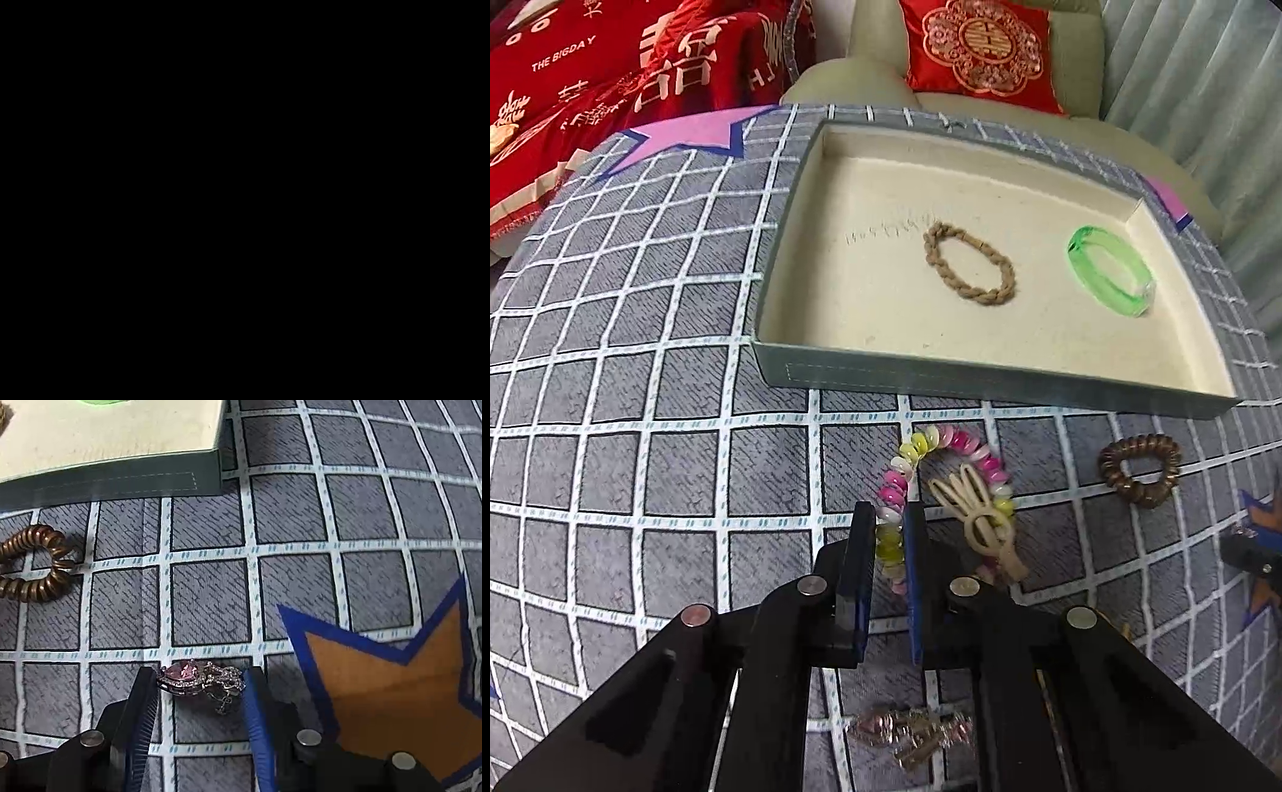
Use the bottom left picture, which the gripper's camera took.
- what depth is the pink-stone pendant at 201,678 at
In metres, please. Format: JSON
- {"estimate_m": 0.124}
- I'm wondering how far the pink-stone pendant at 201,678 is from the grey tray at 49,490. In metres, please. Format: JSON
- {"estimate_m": 0.119}
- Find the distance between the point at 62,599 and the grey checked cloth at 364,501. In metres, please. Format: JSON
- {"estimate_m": 0.160}
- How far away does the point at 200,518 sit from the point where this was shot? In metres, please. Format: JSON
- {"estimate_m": 0.150}
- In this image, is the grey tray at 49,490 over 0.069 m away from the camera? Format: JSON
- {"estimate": true}
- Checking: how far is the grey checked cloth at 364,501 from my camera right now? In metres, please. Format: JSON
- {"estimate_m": 0.154}
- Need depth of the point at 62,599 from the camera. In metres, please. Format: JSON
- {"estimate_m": 0.142}
